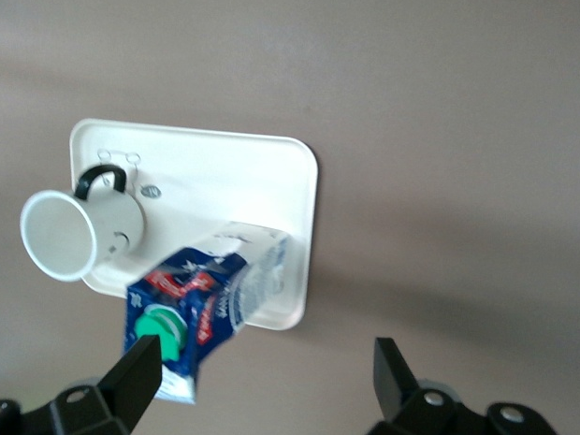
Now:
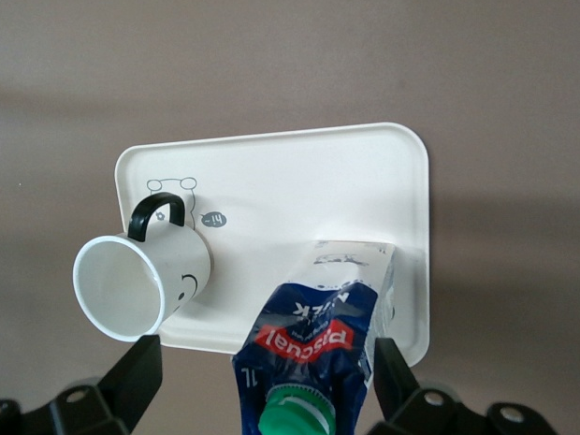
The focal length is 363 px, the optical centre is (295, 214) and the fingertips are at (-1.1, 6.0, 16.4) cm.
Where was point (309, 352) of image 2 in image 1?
[182, 291]
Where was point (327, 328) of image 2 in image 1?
[196, 277]
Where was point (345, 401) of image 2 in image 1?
[190, 319]
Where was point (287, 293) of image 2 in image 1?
[184, 253]
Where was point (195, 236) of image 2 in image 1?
[133, 203]
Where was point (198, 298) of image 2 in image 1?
[130, 255]
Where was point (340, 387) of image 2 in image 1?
[190, 311]
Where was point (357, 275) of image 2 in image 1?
[237, 248]
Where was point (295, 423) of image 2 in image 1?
[156, 328]
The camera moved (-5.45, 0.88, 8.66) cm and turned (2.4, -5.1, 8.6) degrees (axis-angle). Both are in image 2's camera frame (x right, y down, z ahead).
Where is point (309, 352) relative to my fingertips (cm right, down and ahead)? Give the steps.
Match in image 1: (182, 291)
Lens distortion: small
With the camera's turn undone = (182, 291) rotated by (-2.4, 5.1, -8.6) degrees = (229, 319)
Disparity in x = 229 − 309 = -80 px
Pixels from centre = 229 − 295 = -66 px
Depth = (focal length × move right − pixels from centre × move ahead) ÷ disparity = (363 × (-5.45) − (-66) × 8.66) ÷ (-80) = (-1978.35 − (-571.56)) ÷ (-80) = -1406.79 ÷ (-80) = 17.6 cm
Right of the camera = (x − centre x) × depth ÷ focal length = (309 − 295) × 17.6 ÷ 363 = 0.7 cm
Down from the camera = (y − centre y) × depth ÷ focal length = (352 − 214) × 17.6 ÷ 363 = 6.7 cm
Offset = (right, down, depth) − fingertips = (0.7, 6.7, 17.6) − (-1.1, 6.0, 16.4) = (1.8, 0.7, 1.2) cm
Between the fingers? maybe
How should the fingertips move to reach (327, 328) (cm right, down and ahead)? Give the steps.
Match in image 1: (196, 277)
Lens distortion: small
With the camera's turn undone = (196, 277) rotated by (-2.4, 5.1, -8.6) degrees = (241, 303)
Disparity in x = 241 − 327 = -86 px
Pixels from centre = 241 − 295 = -54 px
Depth = (focal length × move right − pixels from centre × move ahead) ÷ disparity = (363 × (-5.45) − (-54) × 8.66) ÷ (-86) = (-1978.35 − (-467.64)) ÷ (-86) = -1510.71 ÷ (-86) = 17.6 cm
Right of the camera = (x − centre x) × depth ÷ focal length = (327 − 295) × 17.6 ÷ 363 = 1.6 cm
Down from the camera = (y − centre y) × depth ÷ focal length = (328 − 214) × 17.6 ÷ 363 = 5.5 cm
Offset = (right, down, depth) − fingertips = (1.6, 5.5, 17.6) − (-1.1, 6.0, 16.4) = (2.7, -0.5, 1.2) cm
Between the fingers? maybe
